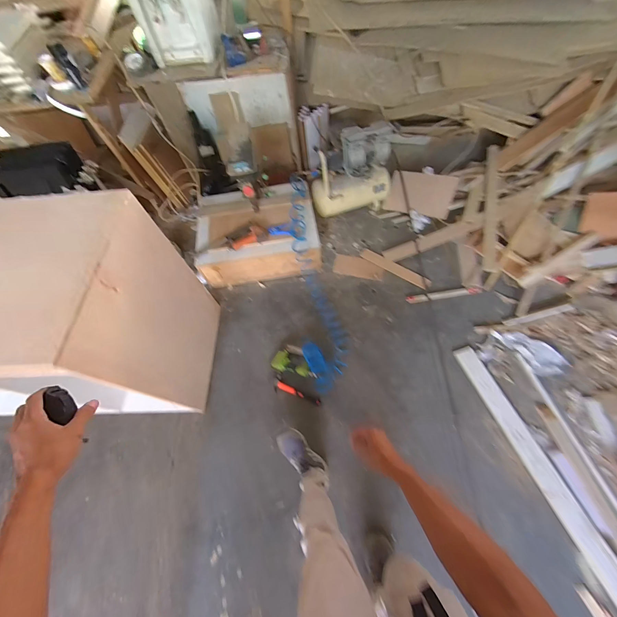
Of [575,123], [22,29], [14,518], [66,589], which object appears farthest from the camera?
[575,123]

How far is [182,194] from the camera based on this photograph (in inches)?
73.21

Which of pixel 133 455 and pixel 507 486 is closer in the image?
pixel 507 486

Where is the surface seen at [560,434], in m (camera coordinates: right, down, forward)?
(1.059, 0.532, 1.135)

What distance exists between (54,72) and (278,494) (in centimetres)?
203.0

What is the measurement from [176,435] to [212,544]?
1.510 feet

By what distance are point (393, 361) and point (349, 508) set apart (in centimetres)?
66.5

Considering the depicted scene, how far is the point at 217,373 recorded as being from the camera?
1.371 meters

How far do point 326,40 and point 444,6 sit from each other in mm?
657

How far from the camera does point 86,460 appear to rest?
47.55 inches

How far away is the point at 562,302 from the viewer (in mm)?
1414

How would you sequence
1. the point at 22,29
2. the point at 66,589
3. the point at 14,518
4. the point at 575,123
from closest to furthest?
1. the point at 14,518
2. the point at 66,589
3. the point at 22,29
4. the point at 575,123

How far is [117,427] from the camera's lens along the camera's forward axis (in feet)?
4.166

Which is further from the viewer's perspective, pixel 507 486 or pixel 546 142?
pixel 546 142

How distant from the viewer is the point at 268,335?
1.509 m

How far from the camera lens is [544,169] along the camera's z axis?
160.2cm

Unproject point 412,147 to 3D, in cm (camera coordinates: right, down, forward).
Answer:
(75.5, -117.4, 196.3)

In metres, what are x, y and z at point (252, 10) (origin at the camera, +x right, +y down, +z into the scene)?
(-0.283, -1.515, 1.370)

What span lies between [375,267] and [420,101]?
3.574ft

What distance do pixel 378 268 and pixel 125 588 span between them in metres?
1.831

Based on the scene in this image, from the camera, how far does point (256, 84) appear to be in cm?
164.5

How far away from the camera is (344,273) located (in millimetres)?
1623

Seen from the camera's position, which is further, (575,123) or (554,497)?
(575,123)
